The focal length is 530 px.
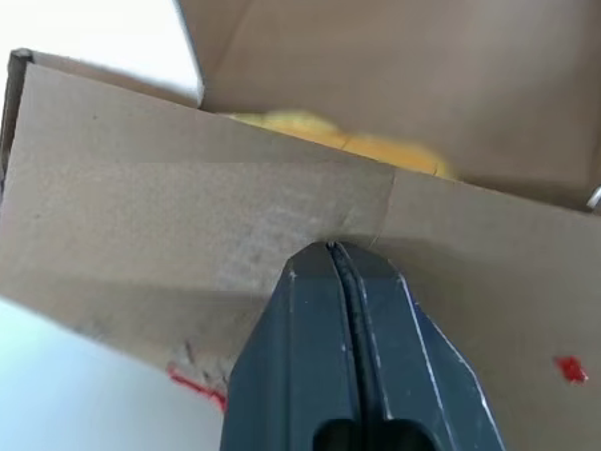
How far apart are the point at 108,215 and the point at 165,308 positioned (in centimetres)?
2.4

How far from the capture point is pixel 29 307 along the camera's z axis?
121 mm

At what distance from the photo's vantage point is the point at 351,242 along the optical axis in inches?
4.05

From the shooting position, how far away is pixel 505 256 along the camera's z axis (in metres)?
0.096

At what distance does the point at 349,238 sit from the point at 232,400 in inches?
1.80

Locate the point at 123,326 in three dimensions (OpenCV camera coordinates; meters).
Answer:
(-0.039, 0.022, 0.114)

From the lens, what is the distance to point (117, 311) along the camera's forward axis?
4.52 inches

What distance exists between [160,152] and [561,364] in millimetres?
88

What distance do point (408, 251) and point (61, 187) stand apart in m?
0.077

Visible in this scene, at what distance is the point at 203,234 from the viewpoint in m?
0.111

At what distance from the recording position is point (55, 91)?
114 millimetres

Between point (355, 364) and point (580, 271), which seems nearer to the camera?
point (355, 364)

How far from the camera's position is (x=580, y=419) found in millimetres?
95

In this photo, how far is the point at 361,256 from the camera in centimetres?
9.2

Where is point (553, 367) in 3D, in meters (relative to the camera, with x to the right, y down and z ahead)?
(0.046, 0.026, 0.096)

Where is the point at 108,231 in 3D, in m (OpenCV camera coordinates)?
(-0.042, 0.001, 0.116)

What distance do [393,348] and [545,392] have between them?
48mm

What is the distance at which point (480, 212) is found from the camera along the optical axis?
0.095 metres

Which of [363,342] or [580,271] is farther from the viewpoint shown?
[580,271]

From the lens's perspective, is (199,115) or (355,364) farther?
(199,115)
